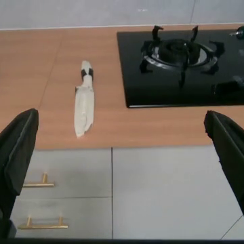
I need to know which of the knife seen at (84, 105) and the surface at (209, 221) is farther from the camera.
The surface at (209, 221)

Taking 40 centimetres as the threshold, is the surface at (234, 49) beyond it from the camera? Yes or no?
Yes

The surface at (79, 138) is how far from the camera? Use centimetres. A rough figure will do.
About 42 centimetres

Please compute the straight-line distance between the surface at (64, 39) and the surface at (209, 221). Use centimetres. A rough figure will do.
About 79 centimetres

The surface at (49, 124) and the surface at (64, 39): which one is nearer to the camera?
The surface at (49, 124)

